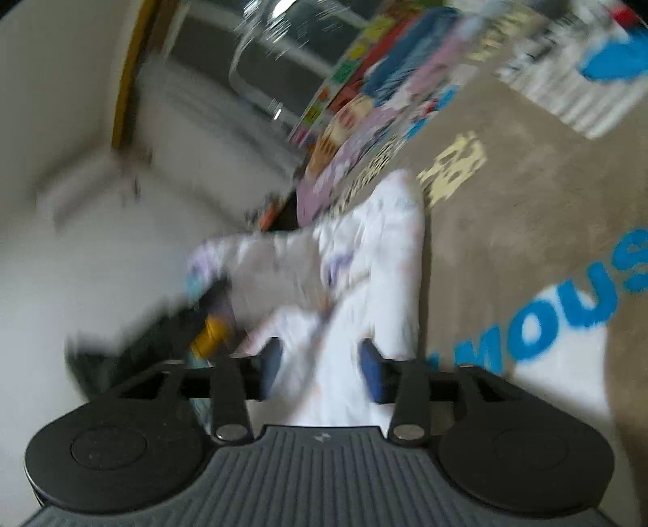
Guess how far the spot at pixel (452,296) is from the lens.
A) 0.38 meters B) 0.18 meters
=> B
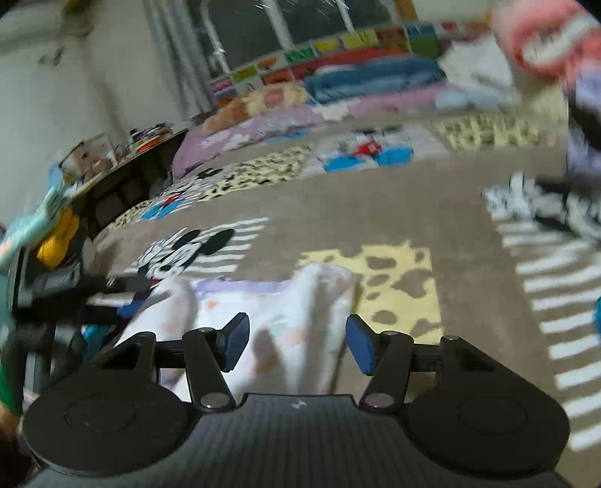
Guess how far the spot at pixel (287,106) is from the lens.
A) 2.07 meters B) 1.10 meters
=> B
